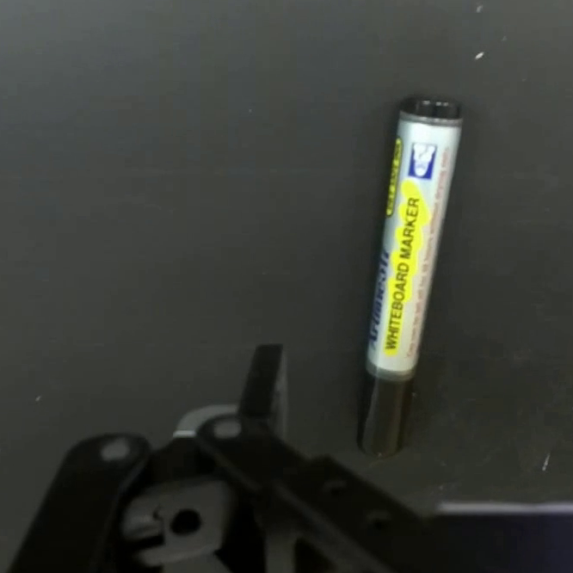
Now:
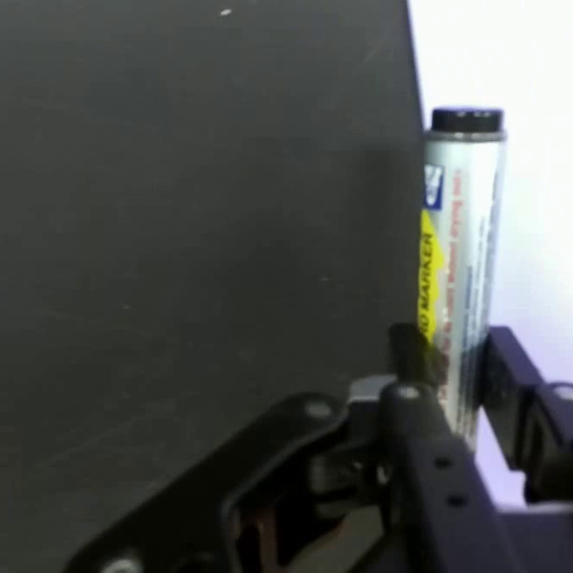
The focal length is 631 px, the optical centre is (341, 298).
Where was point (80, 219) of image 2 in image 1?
[364, 263]
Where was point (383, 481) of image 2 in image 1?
on the gripper
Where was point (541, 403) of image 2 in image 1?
on the gripper
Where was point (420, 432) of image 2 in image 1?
on the gripper
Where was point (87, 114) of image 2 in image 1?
[366, 170]
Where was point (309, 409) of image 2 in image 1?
on the gripper
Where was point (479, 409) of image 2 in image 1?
moved
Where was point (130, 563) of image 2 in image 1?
on the gripper
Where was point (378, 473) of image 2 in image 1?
on the gripper
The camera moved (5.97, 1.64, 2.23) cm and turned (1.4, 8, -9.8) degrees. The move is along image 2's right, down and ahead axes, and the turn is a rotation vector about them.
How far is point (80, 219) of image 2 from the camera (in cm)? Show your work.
Same point in image 1: (364, 263)
Lens distortion: small
With the camera's turn undone = (364, 263) rotated by (-1.4, -8, 9.8) degrees = (280, 275)
Disparity in x = 280 − 80 = 200 px
Pixels from centre = 280 − 341 = -61 px
Depth = (focal length × move right − pixels from centre × move ahead) ÷ disparity = (631 × 5.97 − (-61) × 2.23) ÷ 200 = (3767.07 − (-136.03)) ÷ 200 = 3903.1 ÷ 200 = 19.5 cm
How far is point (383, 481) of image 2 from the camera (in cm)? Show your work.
Same point in image 1: it moves with the camera, so can't triangulate
Depth ≈ 12.0 cm
